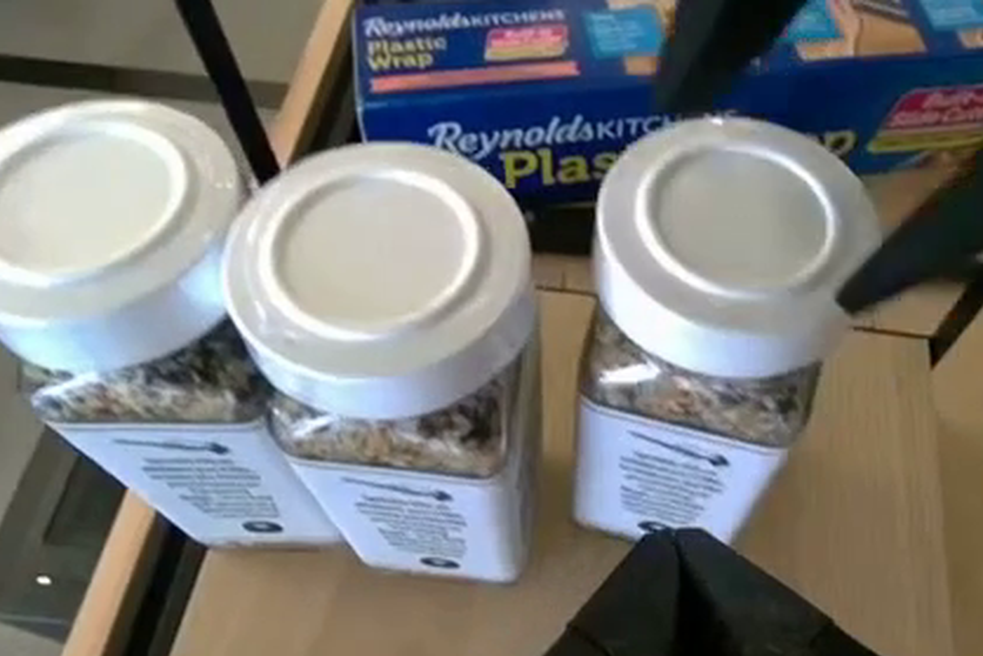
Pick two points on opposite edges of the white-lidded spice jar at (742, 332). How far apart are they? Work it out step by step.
True span ~ 3.9 cm
Endpoints: (595, 317), (836, 343)
Span in the image = sqrt((836 - 595)**2 + (343 - 317)**2) = 242 px
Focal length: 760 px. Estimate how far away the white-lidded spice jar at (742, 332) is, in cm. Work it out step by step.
Distance = focal length * true span / span in the image = 760 * 3.9 / 242 = 12.2 cm
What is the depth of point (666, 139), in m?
0.123
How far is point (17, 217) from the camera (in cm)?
10.9
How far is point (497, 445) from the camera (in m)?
0.130
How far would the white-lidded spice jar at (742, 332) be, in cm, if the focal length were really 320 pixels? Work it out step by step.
Distance = focal length * true span / span in the image = 320 * 3.9 / 242 = 5.2 cm
